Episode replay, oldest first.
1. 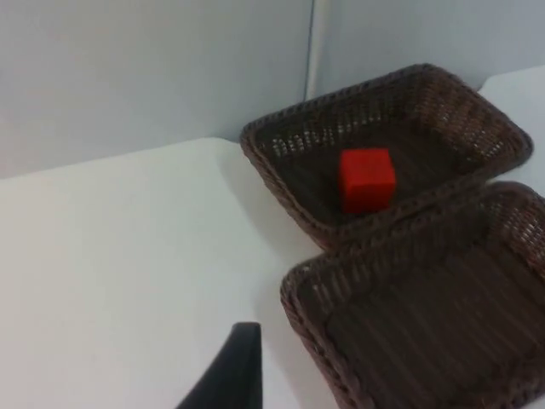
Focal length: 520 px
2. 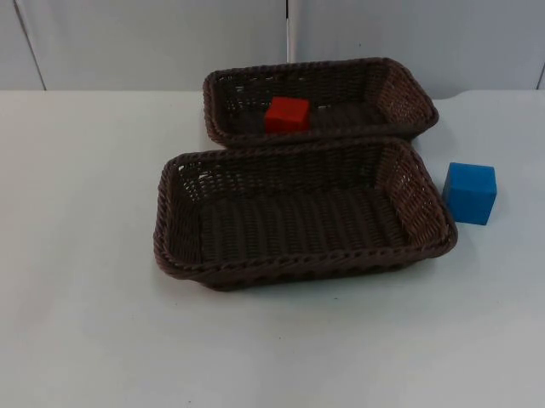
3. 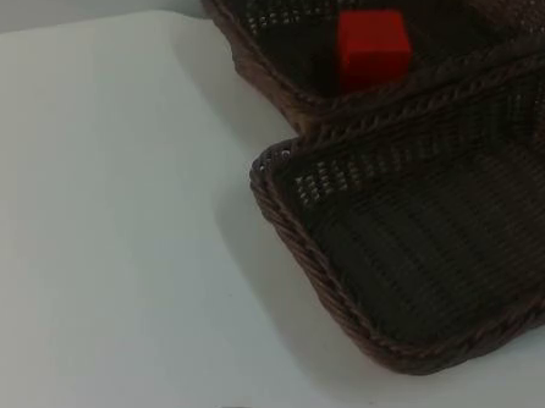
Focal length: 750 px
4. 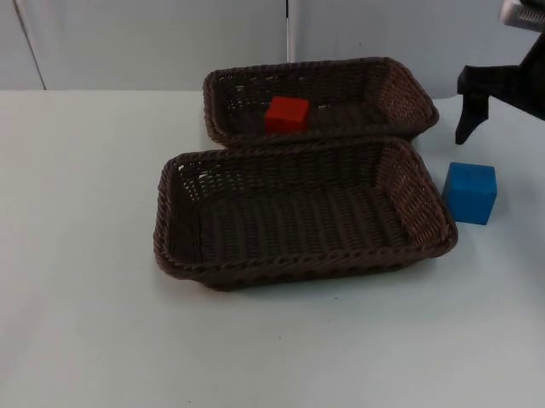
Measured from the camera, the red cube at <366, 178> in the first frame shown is 53.9 cm away.
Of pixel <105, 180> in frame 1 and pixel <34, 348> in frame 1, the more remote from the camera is pixel <105, 180> in frame 1.
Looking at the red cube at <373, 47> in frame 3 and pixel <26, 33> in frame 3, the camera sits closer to the red cube at <373, 47> in frame 3.
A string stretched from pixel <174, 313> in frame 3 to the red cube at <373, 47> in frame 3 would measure 25.2 cm.
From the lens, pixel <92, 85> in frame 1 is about 56.3 cm away.
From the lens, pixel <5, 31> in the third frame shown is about 68.1 cm away.
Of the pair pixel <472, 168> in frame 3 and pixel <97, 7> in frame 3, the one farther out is pixel <97, 7> in frame 3.
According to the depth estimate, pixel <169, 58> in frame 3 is 67.3 cm from the camera.
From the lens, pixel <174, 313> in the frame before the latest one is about 49.5 cm away.
